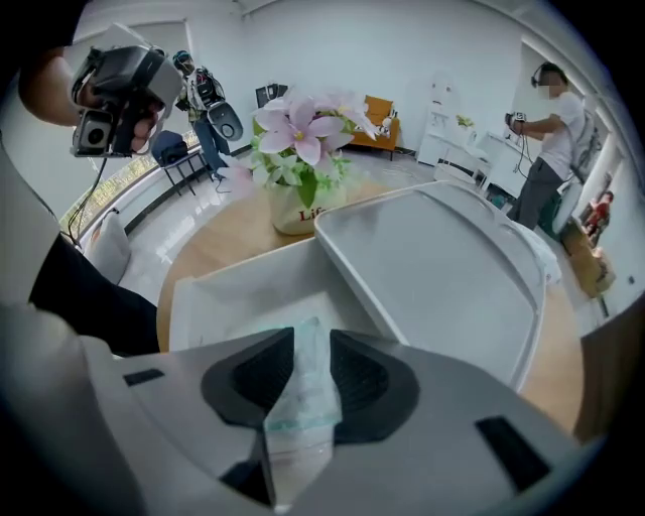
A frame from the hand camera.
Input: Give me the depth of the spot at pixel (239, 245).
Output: ~258 mm.
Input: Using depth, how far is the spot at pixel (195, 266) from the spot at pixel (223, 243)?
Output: ~68 mm.
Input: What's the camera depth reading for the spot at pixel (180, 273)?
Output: ~225 mm.
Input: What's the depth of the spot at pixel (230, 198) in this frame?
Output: ~1308 mm.
